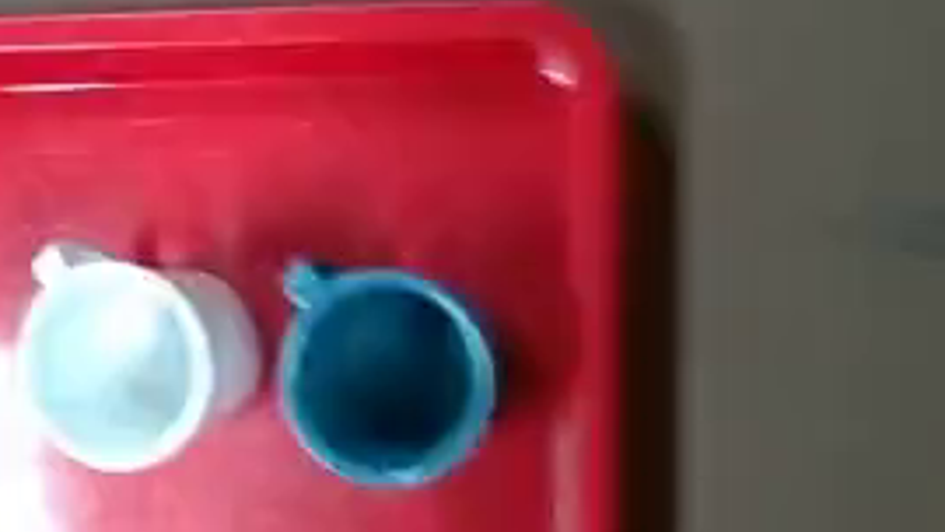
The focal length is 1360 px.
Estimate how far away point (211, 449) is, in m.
0.56
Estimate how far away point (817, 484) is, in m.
0.52
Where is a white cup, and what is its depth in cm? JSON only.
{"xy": [134, 358], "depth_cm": 53.0}
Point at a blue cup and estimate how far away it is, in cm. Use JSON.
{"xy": [383, 362], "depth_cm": 53.5}
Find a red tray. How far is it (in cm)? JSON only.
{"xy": [435, 141], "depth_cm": 53.5}
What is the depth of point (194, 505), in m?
0.57
